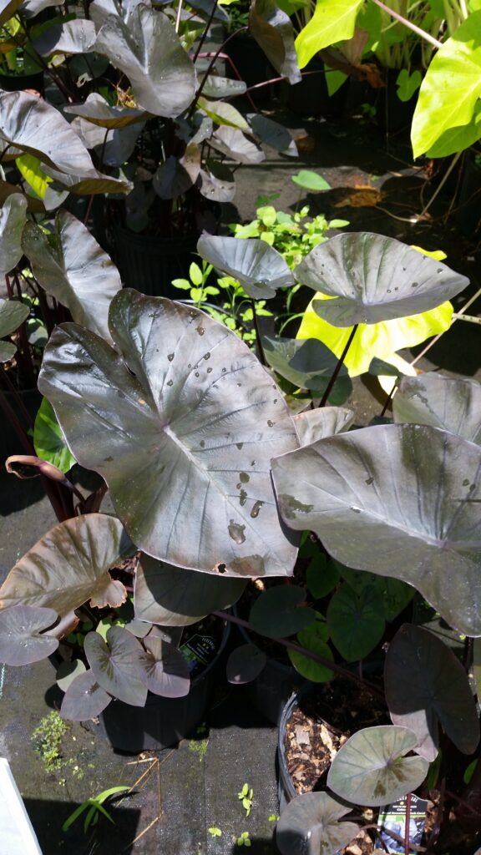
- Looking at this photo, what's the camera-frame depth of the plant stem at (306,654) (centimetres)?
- 147 centimeters
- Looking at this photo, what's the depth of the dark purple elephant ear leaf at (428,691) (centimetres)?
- 133 centimeters
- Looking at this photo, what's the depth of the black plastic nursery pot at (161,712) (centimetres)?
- 160 centimeters
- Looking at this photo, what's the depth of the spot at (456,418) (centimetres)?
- 139 centimeters
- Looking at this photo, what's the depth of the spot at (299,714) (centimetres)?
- 155 centimeters
